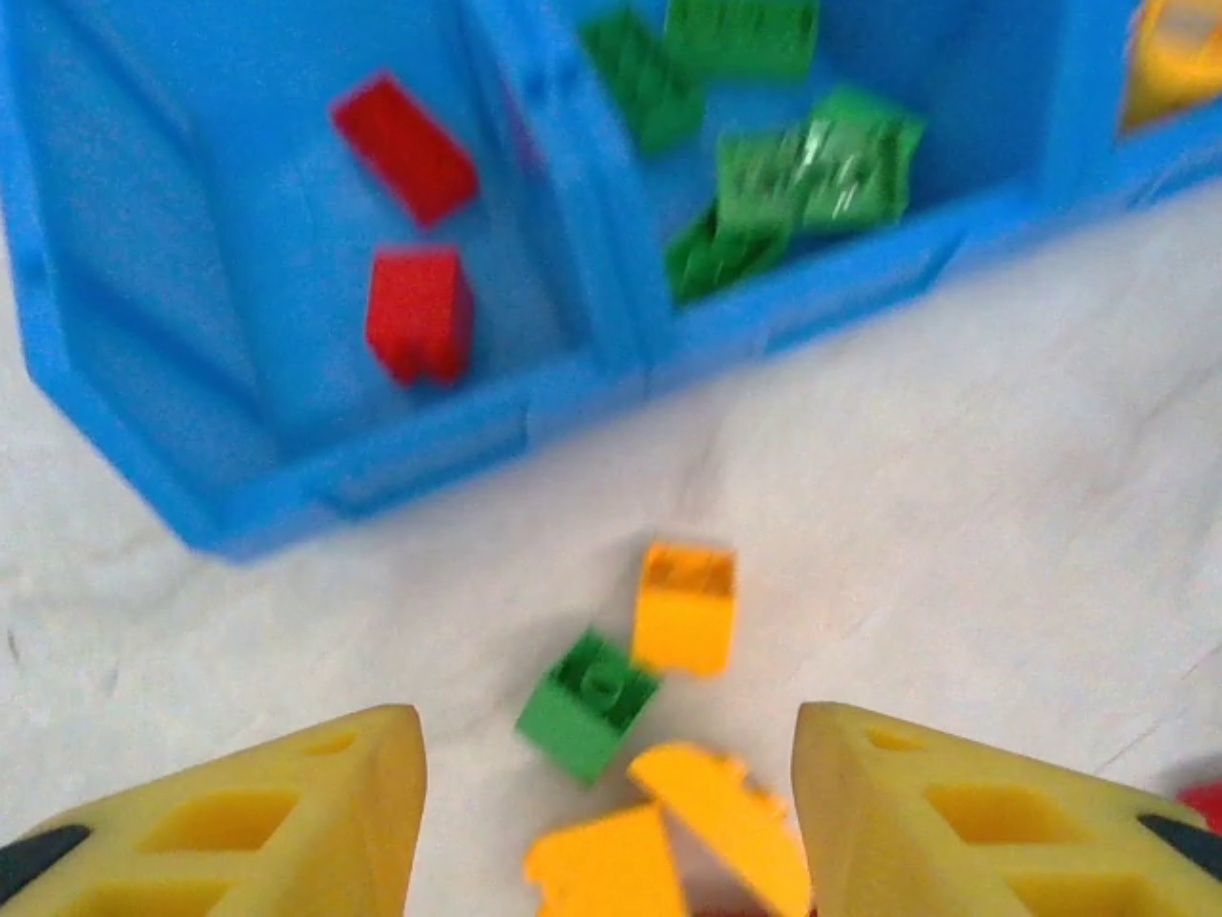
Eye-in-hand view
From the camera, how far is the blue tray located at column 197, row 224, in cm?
30.8 cm
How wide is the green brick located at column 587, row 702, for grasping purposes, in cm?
3.1 cm
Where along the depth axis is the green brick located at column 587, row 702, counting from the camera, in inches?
9.5 in
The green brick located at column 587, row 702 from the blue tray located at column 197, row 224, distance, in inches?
9.8 in
